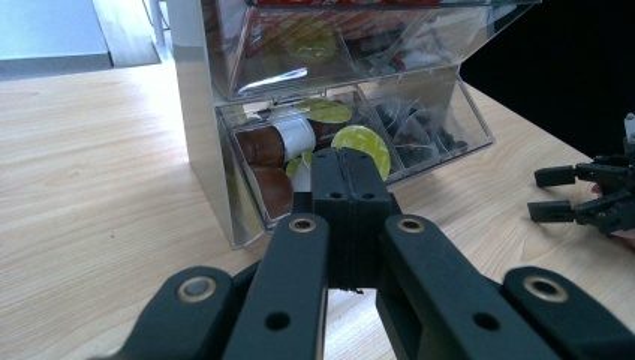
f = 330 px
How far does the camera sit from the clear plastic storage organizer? 22.0 centimeters
